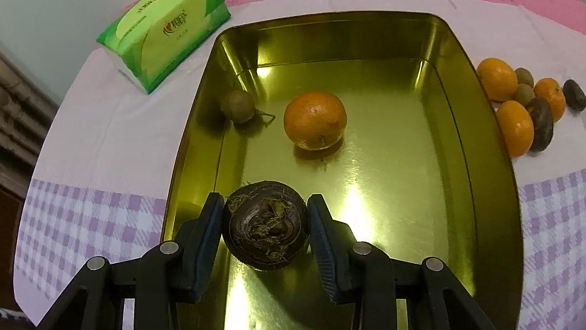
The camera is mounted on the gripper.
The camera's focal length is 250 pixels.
<question>Tell me the distance between the camera and the green tissue pack at (x=160, y=31).
(A) 47.3 cm (B) 9.9 cm (C) 103.7 cm (D) 21.6 cm</question>
<answer>D</answer>
<question>How wide is the orange at (x=314, y=118) from the gripper's point of view?
(A) 3.7 cm (B) 1.8 cm</question>
<answer>A</answer>
<question>I'd like to know which is nearer the camera: the orange at (x=314, y=118) or the dark round fruit at (x=264, y=216).
(A) the dark round fruit (B) the orange</question>
<answer>A</answer>
